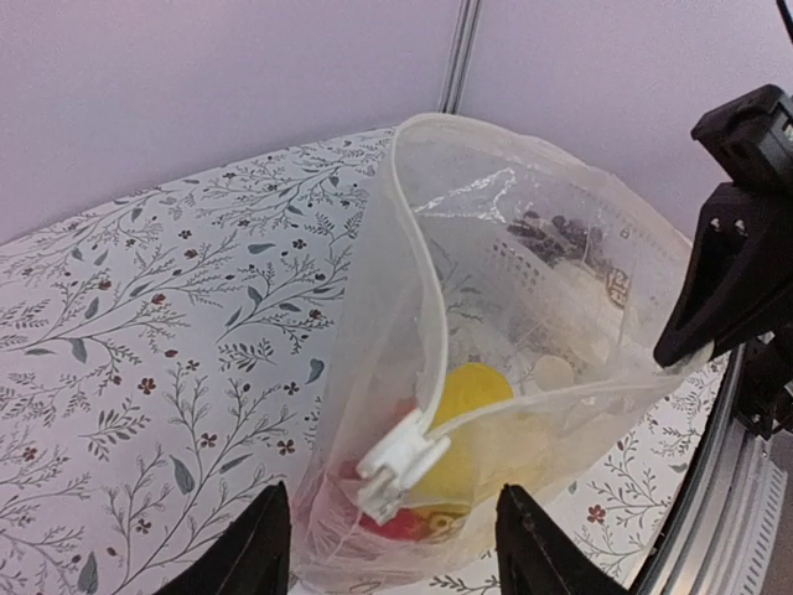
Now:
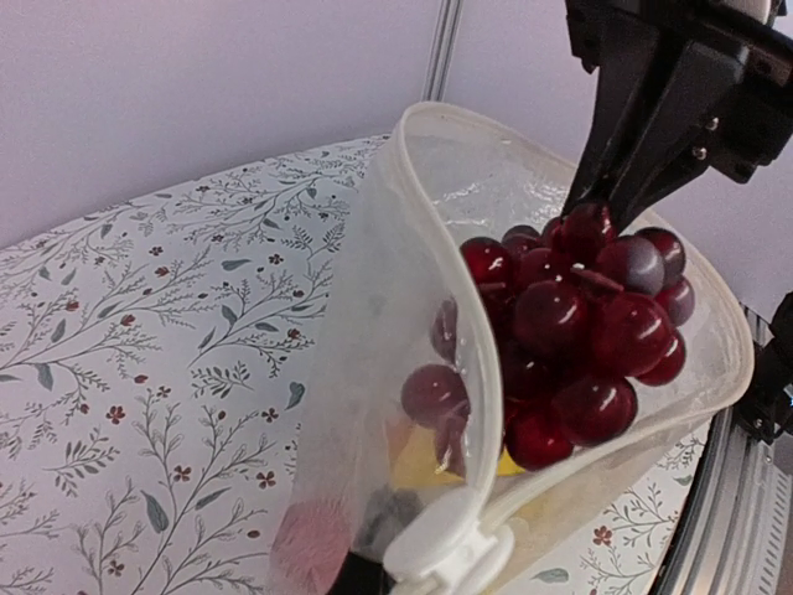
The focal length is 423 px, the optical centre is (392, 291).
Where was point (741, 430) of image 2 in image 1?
[739, 424]
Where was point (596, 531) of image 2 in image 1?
[590, 509]
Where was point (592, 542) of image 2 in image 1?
[586, 519]
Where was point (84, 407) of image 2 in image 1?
[117, 378]
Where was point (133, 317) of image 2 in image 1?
[163, 296]
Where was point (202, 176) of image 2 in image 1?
[228, 163]
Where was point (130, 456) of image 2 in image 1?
[160, 424]
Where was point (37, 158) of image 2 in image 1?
[70, 144]
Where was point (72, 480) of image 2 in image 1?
[104, 445]
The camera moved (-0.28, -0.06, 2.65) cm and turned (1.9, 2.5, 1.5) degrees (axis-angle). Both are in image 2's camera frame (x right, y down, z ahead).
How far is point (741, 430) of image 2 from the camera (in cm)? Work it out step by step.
Match in image 1: (739, 424)
Lens distortion: too large to triangulate
Depth by eye: about 35.9 cm
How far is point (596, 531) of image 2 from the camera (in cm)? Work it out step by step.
Match in image 1: (590, 509)
Lens distortion: too large to triangulate
Depth by eye: about 27.0 cm
